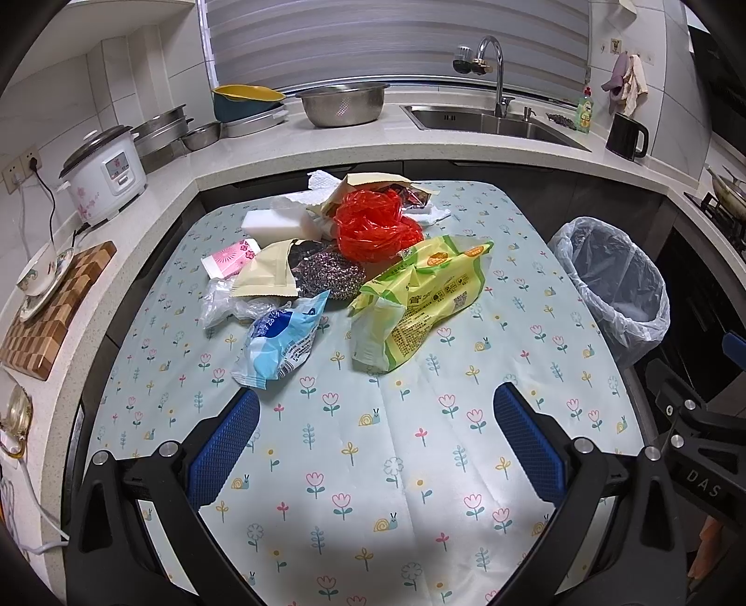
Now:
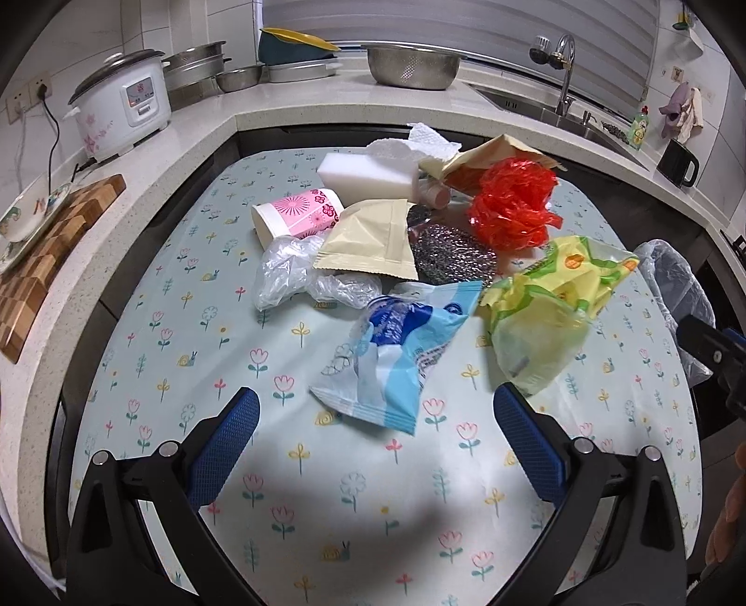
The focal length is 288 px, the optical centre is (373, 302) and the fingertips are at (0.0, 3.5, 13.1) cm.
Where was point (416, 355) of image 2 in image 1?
[290, 346]
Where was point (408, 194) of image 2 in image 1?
[301, 233]
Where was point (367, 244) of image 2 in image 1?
[262, 277]
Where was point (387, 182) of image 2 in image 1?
[285, 227]
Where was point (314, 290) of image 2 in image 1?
[235, 312]
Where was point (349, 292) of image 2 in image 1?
[254, 310]
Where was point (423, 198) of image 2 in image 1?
[322, 232]
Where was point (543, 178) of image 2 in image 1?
[381, 200]
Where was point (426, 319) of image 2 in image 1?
[288, 320]
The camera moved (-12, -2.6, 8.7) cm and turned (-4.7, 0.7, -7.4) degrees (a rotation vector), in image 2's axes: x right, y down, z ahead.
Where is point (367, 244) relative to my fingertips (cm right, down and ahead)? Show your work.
Same point in image 1: (262, 277)
Lens distortion: too large to triangulate
Depth ≈ 21.9 cm
Right of the camera = (x − centre x) × depth / focal length = (367 − 373) × 21.9 / 288 = -0.5 cm
Down from the camera = (y − centre y) × depth / focal length = (244 − 302) × 21.9 / 288 = -4.4 cm
From the fingertips = (right, down, depth) − fingertips = (-0.5, -4.4, 21.9) − (0.0, 3.5, 13.1) = (-0.5, -7.9, 8.8) cm
Between the fingers? no
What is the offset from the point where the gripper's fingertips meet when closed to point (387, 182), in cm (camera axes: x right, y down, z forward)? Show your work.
Same point in image 1: (285, 227)
Lens distortion: too large to triangulate
Depth ≈ 26.0 cm
Right of the camera ≈ 1.3 cm
Down from the camera ≈ -11.6 cm
From the fingertips = (right, down, depth) − fingertips = (1.3, -11.6, 26.0) − (0.0, 3.5, 13.1) = (1.3, -15.1, 12.9) cm
Between the fingers? no
